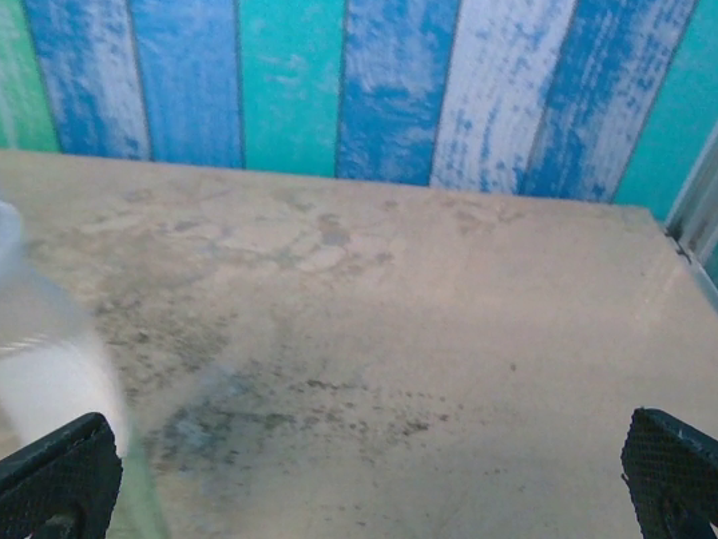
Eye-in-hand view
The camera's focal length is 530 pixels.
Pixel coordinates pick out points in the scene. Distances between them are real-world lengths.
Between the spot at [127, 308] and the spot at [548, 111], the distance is 40 centimeters.
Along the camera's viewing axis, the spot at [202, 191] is 49 centimeters out.
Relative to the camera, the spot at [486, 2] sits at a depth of 43 centimeters.
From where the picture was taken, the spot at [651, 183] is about 52 centimeters away.
